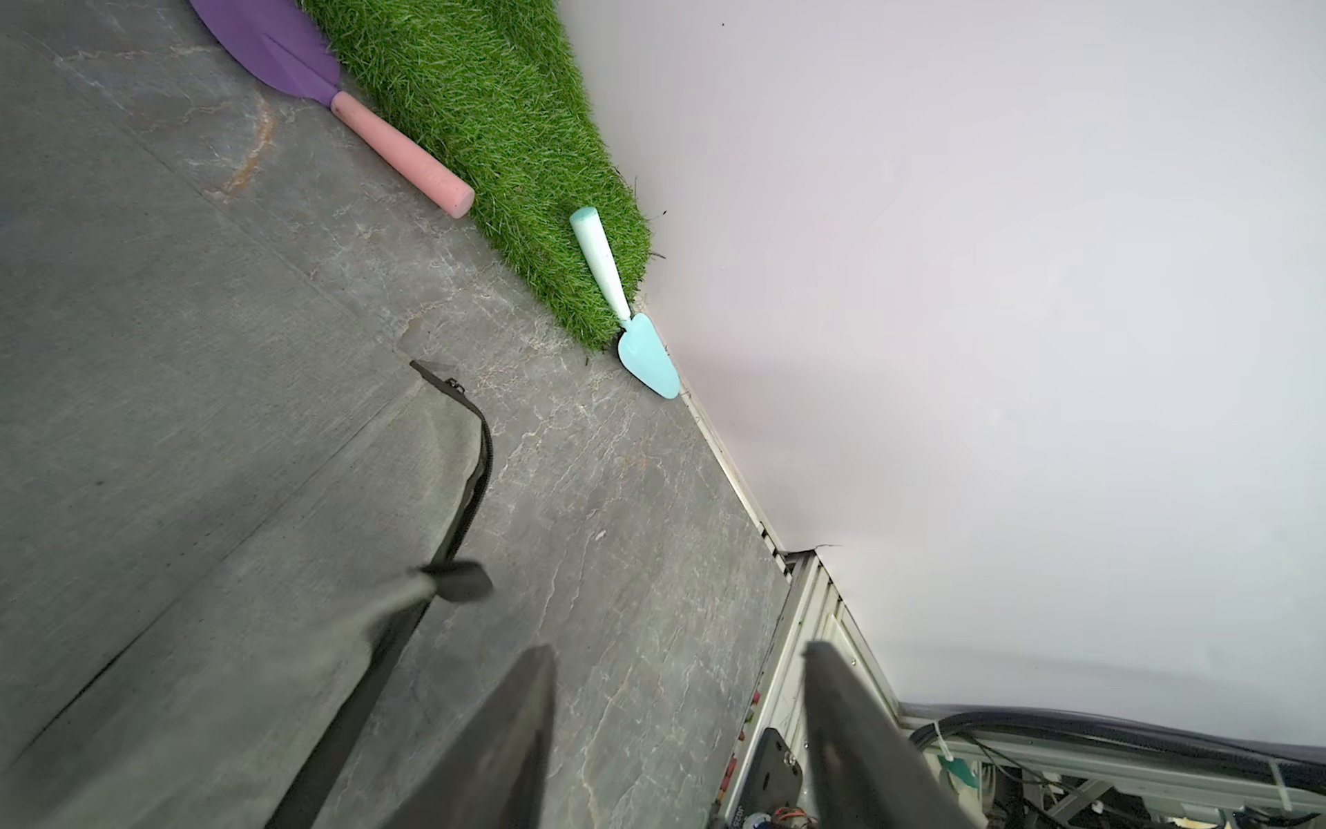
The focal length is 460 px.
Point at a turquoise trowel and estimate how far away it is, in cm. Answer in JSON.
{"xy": [642, 352], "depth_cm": 48.5}
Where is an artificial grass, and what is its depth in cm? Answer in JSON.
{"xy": [467, 70], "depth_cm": 37.3}
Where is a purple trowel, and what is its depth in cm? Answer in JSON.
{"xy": [264, 32], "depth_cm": 30.5}
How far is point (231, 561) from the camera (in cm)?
23.6
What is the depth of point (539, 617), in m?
0.342
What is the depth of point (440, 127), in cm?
34.6
